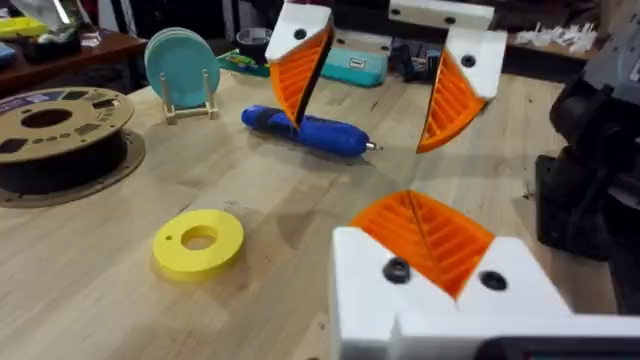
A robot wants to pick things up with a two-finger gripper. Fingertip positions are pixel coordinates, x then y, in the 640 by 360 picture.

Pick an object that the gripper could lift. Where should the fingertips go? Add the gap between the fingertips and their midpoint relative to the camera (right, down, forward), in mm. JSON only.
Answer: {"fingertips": [[203, 245], [253, 233]], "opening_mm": 53, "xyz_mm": [-94, 59, 386]}

